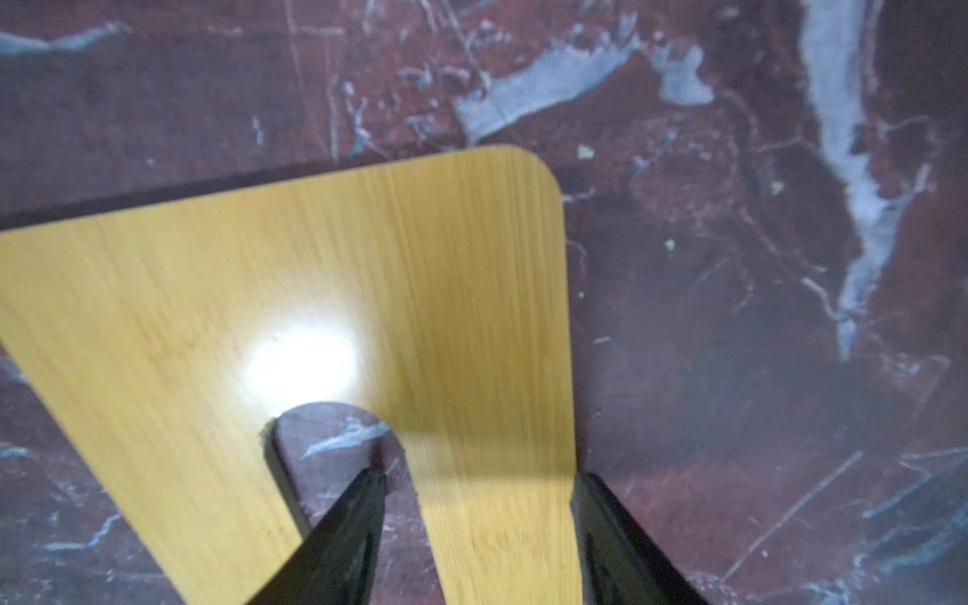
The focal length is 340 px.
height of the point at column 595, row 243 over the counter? approximately 0.0 centimeters
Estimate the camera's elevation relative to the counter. approximately 7.4 centimeters
